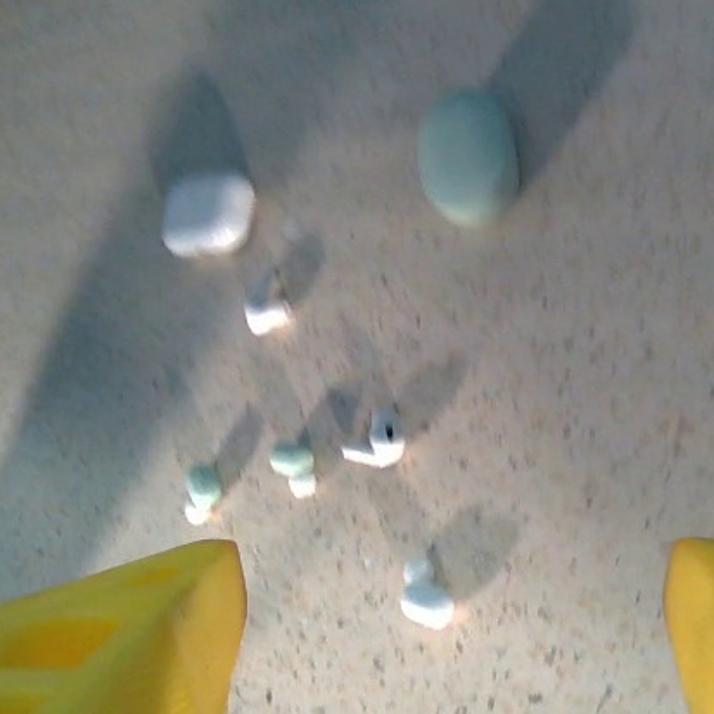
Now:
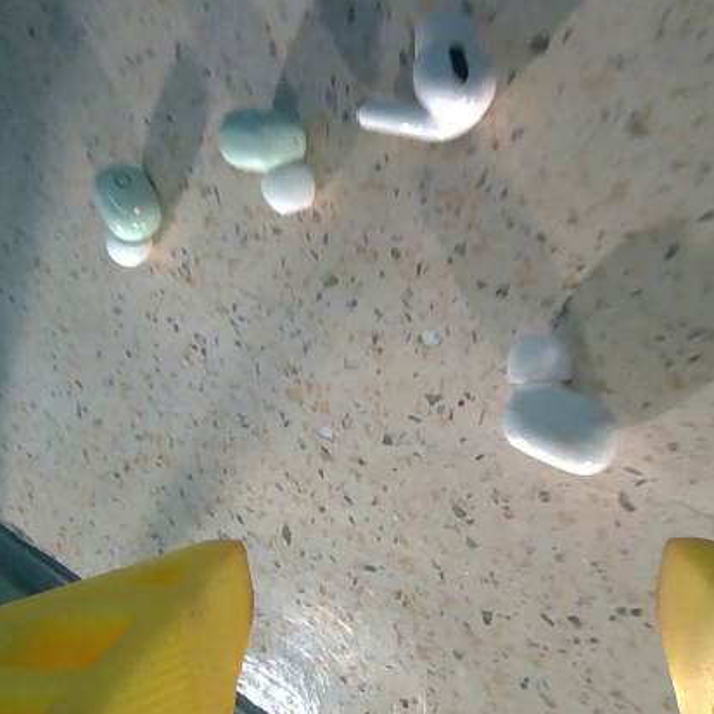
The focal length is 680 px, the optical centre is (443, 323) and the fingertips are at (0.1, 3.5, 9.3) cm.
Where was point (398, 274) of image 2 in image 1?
[354, 529]
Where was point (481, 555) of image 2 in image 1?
[387, 691]
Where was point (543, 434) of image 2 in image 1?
[421, 609]
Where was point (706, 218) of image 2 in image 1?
[489, 504]
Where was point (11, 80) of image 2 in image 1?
[132, 409]
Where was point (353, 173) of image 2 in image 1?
[336, 478]
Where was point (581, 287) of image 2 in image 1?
[439, 535]
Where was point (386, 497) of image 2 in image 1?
[336, 660]
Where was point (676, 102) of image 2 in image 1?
[477, 456]
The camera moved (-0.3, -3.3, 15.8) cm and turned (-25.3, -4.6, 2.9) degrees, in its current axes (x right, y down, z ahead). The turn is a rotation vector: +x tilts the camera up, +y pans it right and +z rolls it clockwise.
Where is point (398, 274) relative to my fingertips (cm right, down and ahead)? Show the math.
Match in image 1: (354, 529)
Lens distortion: too large to triangulate
Depth ≈ 14.9 cm
Right of the camera = (x − centre x) × depth ÷ focal length = (398 − 443) × 14.9 ÷ 680 = -1.0 cm
Down from the camera = (y − centre y) × depth ÷ focal length = (274 − 323) × 14.9 ÷ 680 = -1.1 cm
Offset = (right, down, depth) − fingertips = (-1.0, -1.1, 14.9) − (0.1, 3.5, 9.3) = (-1.1, -4.6, 5.6) cm
Between the fingers? no
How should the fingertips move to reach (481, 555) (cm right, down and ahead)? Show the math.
Match in image 1: (387, 691)
Lens distortion: small
Without the rotation = (387, 691) rotated by (25.3, 4.6, -2.9) degrees = (455, 360)
Parallax in y = 360 − 555 = -195 px
Pixels from centre = 360 − 323 = 37 px
Depth = (focal length × move down − pixels from centre × move ahead) ÷ parallax = (680 × (-3.3) − 37 × 15.8) ÷ (-195) = (-2244 − 584.6) ÷ (-195) = -2828.6 ÷ (-195) = 14.5 cm
Right of the camera = (x − centre x) × depth ÷ focal length = (481 − 443) × 14.5 ÷ 680 = 0.8 cm
Down from the camera = (y − centre y) × depth ÷ focal length = (555 − 323) × 14.5 ÷ 680 = 4.9 cm
Offset = (right, down, depth) − fingertips = (0.8, 4.9, 14.5) − (0.1, 3.5, 9.3) = (0.7, 1.4, 5.2) cm
Between the fingers? no
